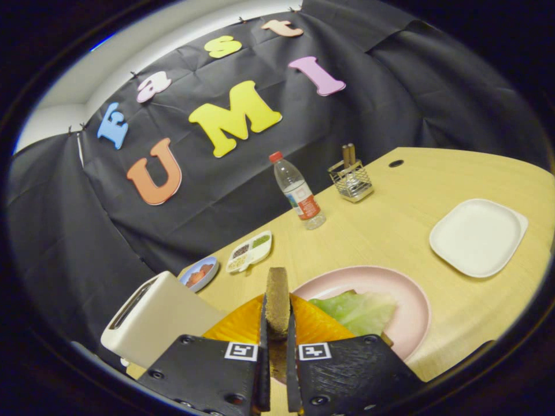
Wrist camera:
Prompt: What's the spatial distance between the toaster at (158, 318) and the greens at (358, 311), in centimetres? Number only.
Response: 25.0

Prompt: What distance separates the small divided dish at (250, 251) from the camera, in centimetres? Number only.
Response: 53.1

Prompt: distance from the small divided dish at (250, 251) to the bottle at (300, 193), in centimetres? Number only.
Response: 24.4

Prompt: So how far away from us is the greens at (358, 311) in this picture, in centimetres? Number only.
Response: 16.4

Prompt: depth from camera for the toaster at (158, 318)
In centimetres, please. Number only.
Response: 15.9

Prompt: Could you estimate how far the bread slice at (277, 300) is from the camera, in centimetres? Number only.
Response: 11.0

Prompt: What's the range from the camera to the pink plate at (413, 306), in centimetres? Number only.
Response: 13.9

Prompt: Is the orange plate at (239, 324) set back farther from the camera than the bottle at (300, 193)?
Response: No

